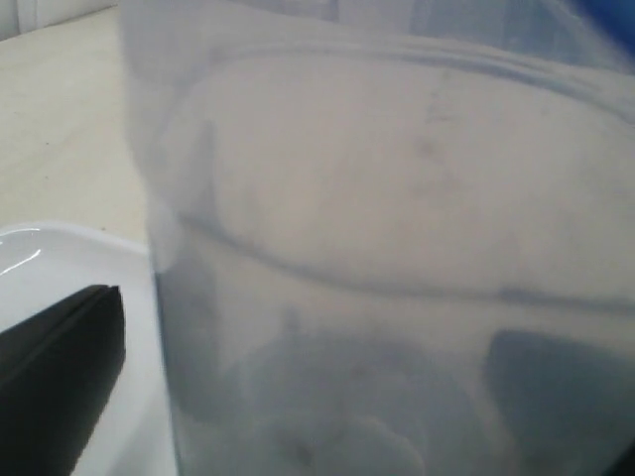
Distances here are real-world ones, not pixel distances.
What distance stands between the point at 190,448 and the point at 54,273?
10.2 centimetres

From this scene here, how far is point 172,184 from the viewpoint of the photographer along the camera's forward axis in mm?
279

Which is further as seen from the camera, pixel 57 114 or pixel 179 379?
pixel 57 114

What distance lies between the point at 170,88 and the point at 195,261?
0.708ft

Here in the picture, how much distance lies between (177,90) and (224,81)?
0.038 m

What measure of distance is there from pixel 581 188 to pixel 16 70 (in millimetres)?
431

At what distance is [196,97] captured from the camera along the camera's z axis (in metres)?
0.379

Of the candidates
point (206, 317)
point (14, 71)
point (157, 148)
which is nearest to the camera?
point (206, 317)

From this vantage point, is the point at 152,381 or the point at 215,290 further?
the point at 215,290

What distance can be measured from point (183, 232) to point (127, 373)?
8.5cm

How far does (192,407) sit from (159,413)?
1.1 centimetres

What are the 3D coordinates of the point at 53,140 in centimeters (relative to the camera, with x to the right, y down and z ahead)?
(-16.4, -4.7, 30.9)

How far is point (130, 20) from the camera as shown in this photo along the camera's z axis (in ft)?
1.773

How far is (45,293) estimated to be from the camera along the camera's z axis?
7.85 inches

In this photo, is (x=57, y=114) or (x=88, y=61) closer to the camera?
(x=57, y=114)

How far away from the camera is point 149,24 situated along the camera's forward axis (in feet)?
1.713

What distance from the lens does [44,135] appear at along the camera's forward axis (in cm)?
31.2

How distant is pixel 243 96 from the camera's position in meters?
0.382

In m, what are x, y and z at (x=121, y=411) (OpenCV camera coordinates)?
(-0.063, 0.064, 0.161)

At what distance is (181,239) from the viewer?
0.786 ft

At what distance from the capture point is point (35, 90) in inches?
14.50

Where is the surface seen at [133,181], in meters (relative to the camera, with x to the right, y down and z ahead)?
(-0.103, -0.019, 0.279)

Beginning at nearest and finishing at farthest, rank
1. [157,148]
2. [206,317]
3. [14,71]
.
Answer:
1. [206,317]
2. [157,148]
3. [14,71]
